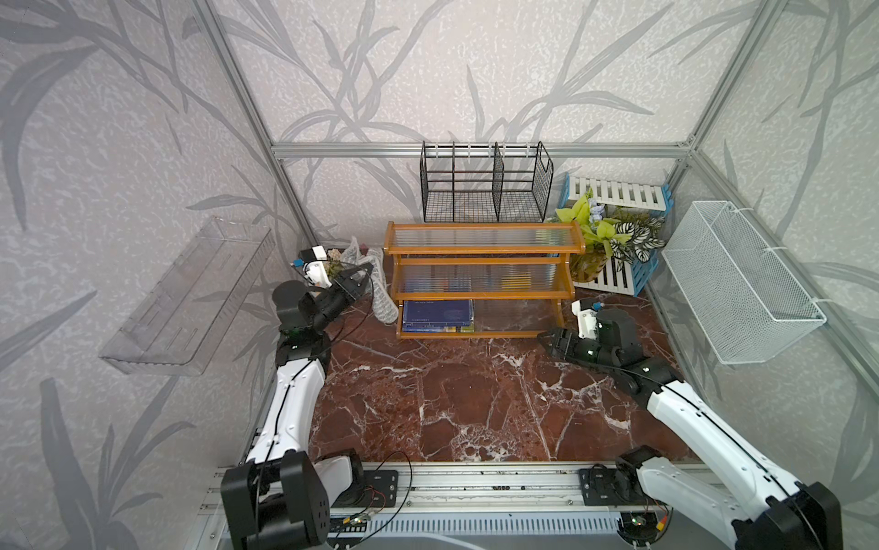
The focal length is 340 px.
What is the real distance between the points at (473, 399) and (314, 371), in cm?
46.2
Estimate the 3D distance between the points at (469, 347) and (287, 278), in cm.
63.5
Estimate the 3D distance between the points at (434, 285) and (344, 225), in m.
0.409
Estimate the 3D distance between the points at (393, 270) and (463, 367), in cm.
33.2
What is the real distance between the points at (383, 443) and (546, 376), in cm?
45.6
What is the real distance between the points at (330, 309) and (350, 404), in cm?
34.5
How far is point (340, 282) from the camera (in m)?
0.660
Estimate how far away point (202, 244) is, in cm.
73.3
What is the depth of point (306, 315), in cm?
59.3
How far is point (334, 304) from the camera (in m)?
0.667
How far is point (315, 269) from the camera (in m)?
0.687
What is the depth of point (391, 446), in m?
0.812
